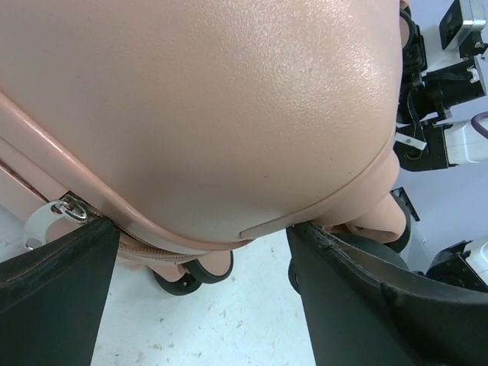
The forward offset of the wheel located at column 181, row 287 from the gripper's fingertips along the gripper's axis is 0.029 metres.
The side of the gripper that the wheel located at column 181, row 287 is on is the left.
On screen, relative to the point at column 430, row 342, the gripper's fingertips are higher.
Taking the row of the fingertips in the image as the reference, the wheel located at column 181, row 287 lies below it.
